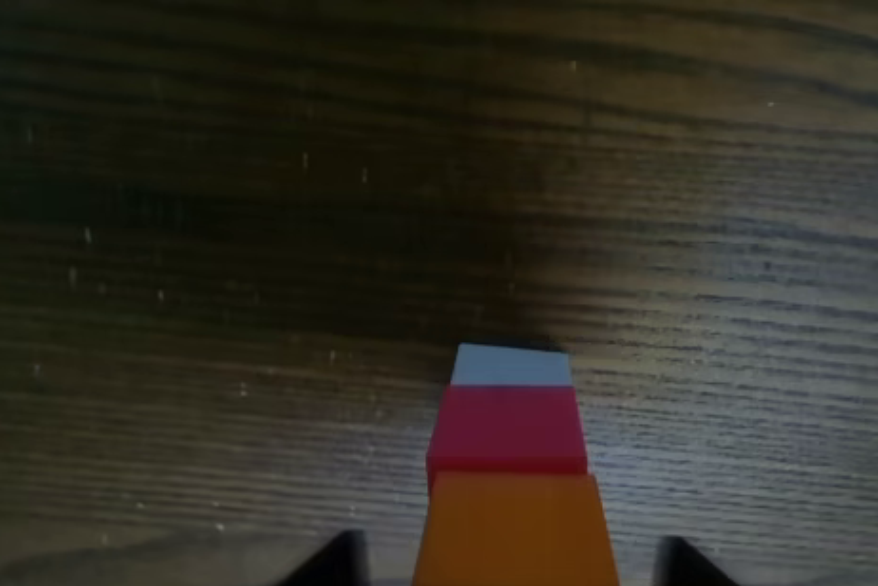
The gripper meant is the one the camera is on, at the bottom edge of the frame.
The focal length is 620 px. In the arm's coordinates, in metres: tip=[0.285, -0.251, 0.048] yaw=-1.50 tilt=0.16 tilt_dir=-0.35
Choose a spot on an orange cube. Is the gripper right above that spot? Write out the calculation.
Orange cube: pixel (515, 583)
Going straight down, the gripper lands at: (502, 572)
Gap right in the image ≈ 0.002 m
Gap up in the image ≈ 0.012 m
Image right, in the arm's axes = (cos(yaw), sin(yaw)) = (cos(-1.50), sin(-1.50)) = (0.071, -0.997)
Image up, in the arm's axes = (-sin(yaw), cos(yaw)) = (0.997, 0.071)
Move = gap right * image right + gap up * image up = 0.002 * (0.071, -0.997) + 0.012 * (0.997, 0.071) = (0.012, -0.001) m
New position = tip + move = (0.285, -0.251) + (0.012, -0.001) = (0.297, -0.252) m
Length of the move = sqrt(0.012^2 + (-0.001)^2) = 0.012 m
Lined up (within 0.02 m)? 0.012 < 0.02, so yes
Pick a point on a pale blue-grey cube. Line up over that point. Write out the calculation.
Pale blue-grey cube: pixel (514, 366)
Going straight down, the gripper lands at: (502, 572)
Gap right in the image ≈ 0.003 m
Gap up in the image ≈ 0.016 m
Image right, in the arm's axes = (cos(yaw), sin(yaw)) = (cos(-1.50), sin(-1.50)) = (0.071, -0.997)
Image up, in the arm's axes = (-sin(yaw), cos(yaw)) = (0.997, 0.071)
Move = gap right * image right + gap up * image up = 0.003 * (0.071, -0.997) + 0.016 * (0.997, 0.071) = (0.016, -0.002) m
New position = tip + move = (0.285, -0.251) + (0.016, -0.002) = (0.301, -0.253) m
Length of the move = sqrt(0.016^2 + (-0.002)^2) = 0.016 m
Lined up already (within 0.02 m)? 0.016 < 0.02, so yes
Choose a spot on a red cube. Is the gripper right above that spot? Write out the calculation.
Red cube: pixel (506, 429)
Going straight down, the gripper lands at: (502, 572)
Gap right in the image ≈ 0.001 m
Gap up in the image ≈ 0.016 m
Image right, in the arm's axes = (cos(yaw), sin(yaw)) = (cos(-1.50), sin(-1.50)) = (0.071, -0.997)
Image up, in the arm's axes = (-sin(yaw), cos(yaw)) = (0.997, 0.071)
Move = gap right * image right + gap up * image up = 0.001 * (0.071, -0.997) + 0.016 * (0.997, 0.071) = (0.016, 0.000) m
New position = tip + move = (0.285, -0.251) + (0.016, 0.000) = (0.301, -0.251) m
Length of the move = sqrt(0.016^2 + 0.000^2) = 0.016 m
Lined up (within 0.02 m)? 0.016 < 0.02, so yes
